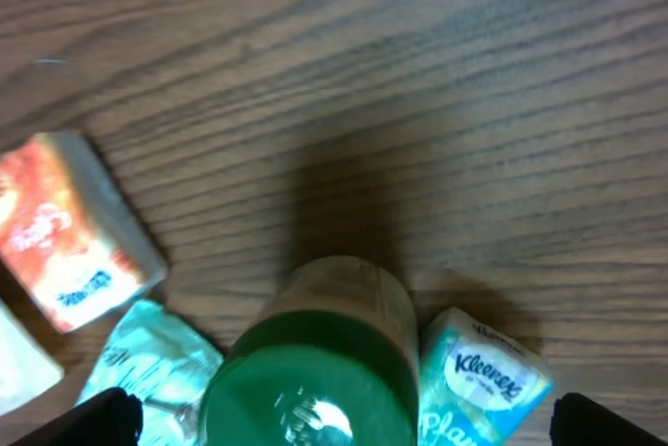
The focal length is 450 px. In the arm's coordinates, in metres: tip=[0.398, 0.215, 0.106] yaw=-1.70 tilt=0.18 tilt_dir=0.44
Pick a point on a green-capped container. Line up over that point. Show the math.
Green-capped container: at (308, 427)
Spot straight below the gripper: (367, 338)
Offset right in the picture ≈ -0.015 m
Offset up in the picture ≈ -0.022 m
Picture right, in the arm's axes = (cos(yaw), sin(yaw)) = (cos(-1.70), sin(-1.70)) = (-0.129, -0.992)
Picture up, in the arm's axes = (-sin(yaw), cos(yaw)) = (0.992, -0.129)
Move = offset right · picture right + offset up · picture up = -0.015 · (-0.129, -0.992) + (-0.022) · (0.992, -0.129) = (-0.020, 0.018) m
New position = tip + move = (0.398, 0.215) + (-0.020, 0.018) = (0.378, 0.233) m
Length of the move = √((-0.020)² + 0.018²) = 0.027 m
Lined up to begin with (within 0.02 m)? 0.027 ≥ 0.02, so no
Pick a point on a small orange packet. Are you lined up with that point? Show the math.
Small orange packet: at (45, 206)
Spot straight below the gripper: (367, 338)
Offset right in the picture ≈ -0.133 m
Offset up in the picture ≈ 0.025 m
Picture right, in the arm's axes = (cos(yaw), sin(yaw)) = (cos(-1.70), sin(-1.70)) = (-0.129, -0.992)
Picture up, in the arm's axes = (-sin(yaw), cos(yaw)) = (0.992, -0.129)
Move = offset right · picture right + offset up · picture up = -0.133 · (-0.129, -0.992) + 0.025 · (0.992, -0.129) = (0.042, 0.129) m
New position = tip + move = (0.398, 0.215) + (0.042, 0.129) = (0.440, 0.344) m
Length of the move = √(0.042² + 0.129²) = 0.136 m
Lined up (within 0.02 m)? 0.136 ≥ 0.02, so no
